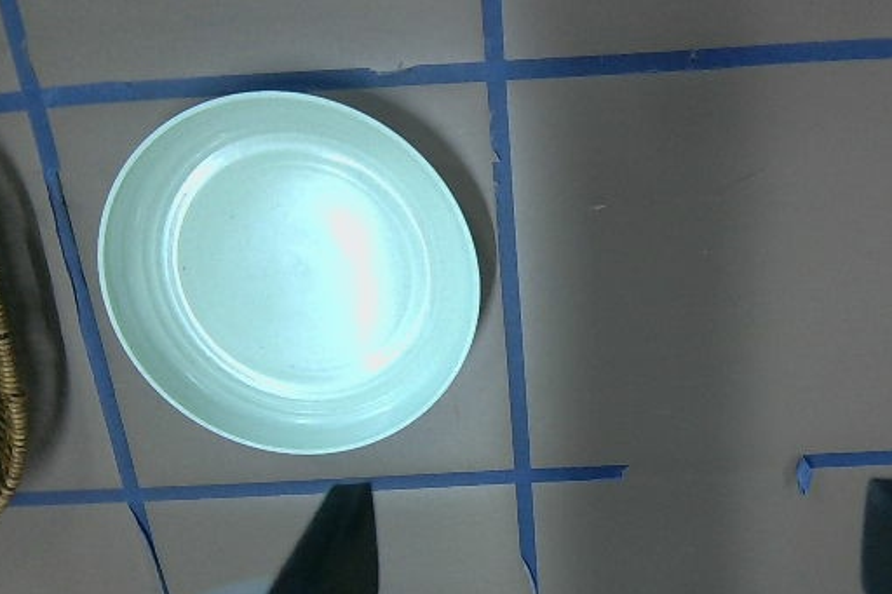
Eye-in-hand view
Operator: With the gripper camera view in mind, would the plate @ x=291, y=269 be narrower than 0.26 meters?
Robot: Yes
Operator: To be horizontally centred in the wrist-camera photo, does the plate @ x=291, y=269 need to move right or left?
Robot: Right
